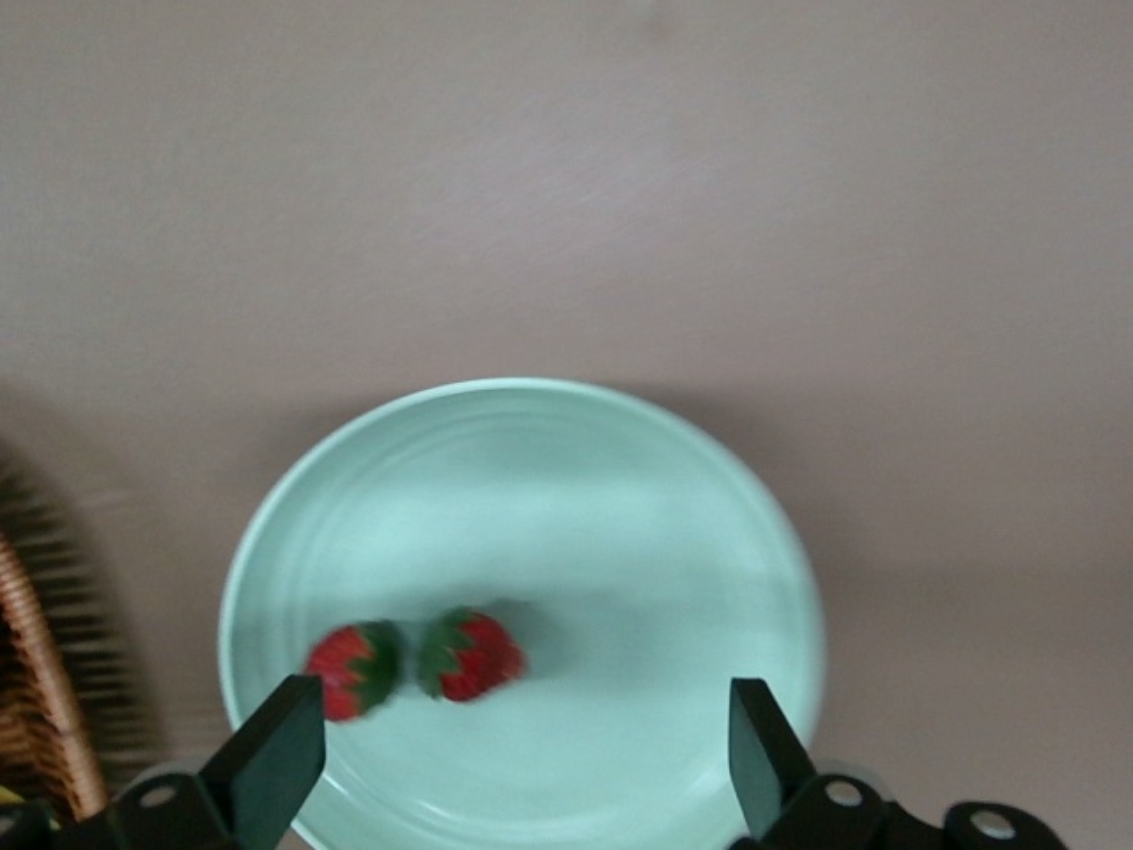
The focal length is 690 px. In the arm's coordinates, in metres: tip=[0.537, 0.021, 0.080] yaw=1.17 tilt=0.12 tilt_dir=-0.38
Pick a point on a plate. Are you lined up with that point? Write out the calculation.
Plate: at (569, 509)
Where the gripper would land: (542, 561)
Offset right in the picture ≈ 0.011 m
Offset up in the picture ≈ 0.019 m
Picture right, in the arm's axes = (cos(yaw), sin(yaw)) = (cos(1.17), sin(1.17)) = (0.390, 0.921)
Picture up, in the arm's axes = (-sin(yaw), cos(yaw)) = (-0.921, 0.390)
Move = offset right × picture right + offset up × picture up = 0.011 × (0.390, 0.921) + 0.019 × (-0.921, 0.390) = (-0.013, 0.018) m
Target = tip + move = (0.537, 0.021) + (-0.013, 0.018) = (0.524, 0.039) m
Length of the move = √((-0.013)² + 0.018²) = 0.022 m
Lined up (within 0.02 m)? 0.022 ≥ 0.02, so no
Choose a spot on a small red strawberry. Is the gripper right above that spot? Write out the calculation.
Small red strawberry: at (470, 656)
Where the gripper would land: (542, 561)
Offset right in the picture ≈ -0.024 m
Offset up in the picture ≈ -0.026 m
Picture right, in the arm's axes = (cos(yaw), sin(yaw)) = (cos(1.17), sin(1.17)) = (0.390, 0.921)
Picture up, in the arm's axes = (-sin(yaw), cos(yaw)) = (-0.921, 0.390)
Move = offset right × picture right + offset up × picture up = -0.024 × (0.390, 0.921) + (-0.026) × (-0.921, 0.390) = (0.015, -0.032) m
Target = tip + move = (0.537, 0.021) + (0.015, -0.032) = (0.552, -0.011) m
Length of the move = √(0.015² + (-0.032)²) = 0.035 m
Lined up (within 0.02 m)? 0.035 ≥ 0.02, so no
